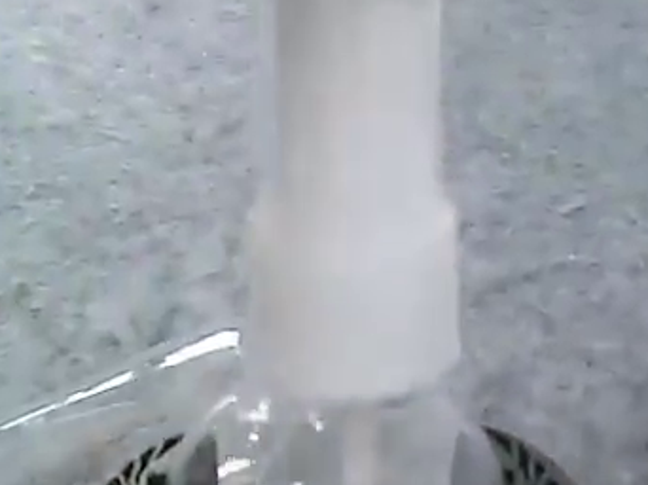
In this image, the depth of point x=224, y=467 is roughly 0.110 metres.
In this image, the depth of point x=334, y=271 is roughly 0.093 metres.
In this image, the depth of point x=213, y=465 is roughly 0.110 metres.
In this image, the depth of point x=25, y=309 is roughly 0.285 metres.
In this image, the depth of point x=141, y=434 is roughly 0.253 metres.
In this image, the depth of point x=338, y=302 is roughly 0.094 metres.
